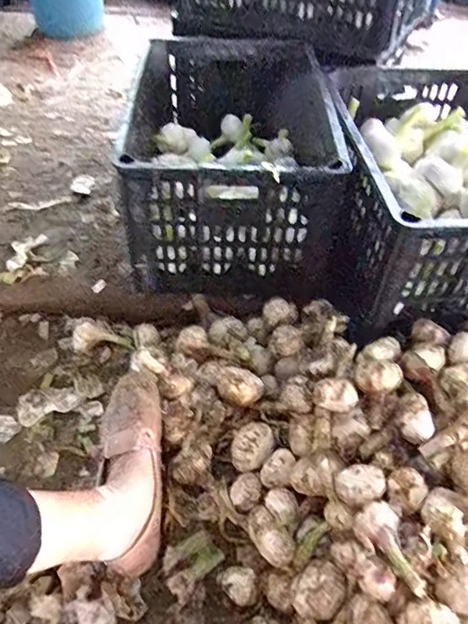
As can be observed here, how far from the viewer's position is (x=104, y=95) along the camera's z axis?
1.240 m

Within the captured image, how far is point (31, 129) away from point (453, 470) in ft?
3.532

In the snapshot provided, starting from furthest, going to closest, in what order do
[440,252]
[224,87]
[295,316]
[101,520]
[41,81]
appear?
[41,81]
[224,87]
[295,316]
[440,252]
[101,520]

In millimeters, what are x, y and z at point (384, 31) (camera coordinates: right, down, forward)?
(263, -490, 850)

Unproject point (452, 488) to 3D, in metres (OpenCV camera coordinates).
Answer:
(0.249, 0.201, 0.554)

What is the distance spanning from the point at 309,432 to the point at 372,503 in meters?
0.122

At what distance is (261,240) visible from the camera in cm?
70.3

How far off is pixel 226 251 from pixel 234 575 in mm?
425

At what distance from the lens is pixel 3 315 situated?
0.814 m

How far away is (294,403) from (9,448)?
1.333 feet

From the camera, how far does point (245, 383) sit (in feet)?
2.135

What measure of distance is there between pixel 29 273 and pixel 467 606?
0.725 metres

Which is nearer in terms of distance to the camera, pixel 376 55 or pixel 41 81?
pixel 376 55

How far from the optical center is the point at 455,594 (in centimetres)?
47.3

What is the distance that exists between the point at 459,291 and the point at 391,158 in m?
0.246

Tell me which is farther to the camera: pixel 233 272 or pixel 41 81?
pixel 41 81

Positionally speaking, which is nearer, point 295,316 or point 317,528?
point 317,528

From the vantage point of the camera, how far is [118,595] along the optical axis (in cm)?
58.6

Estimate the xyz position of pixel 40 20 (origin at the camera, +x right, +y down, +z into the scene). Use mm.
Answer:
(-586, -884, 1476)

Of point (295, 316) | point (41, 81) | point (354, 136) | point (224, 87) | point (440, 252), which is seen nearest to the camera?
point (440, 252)

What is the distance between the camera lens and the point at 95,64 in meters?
1.353

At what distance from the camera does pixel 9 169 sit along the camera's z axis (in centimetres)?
98.3

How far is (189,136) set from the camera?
36.25 inches
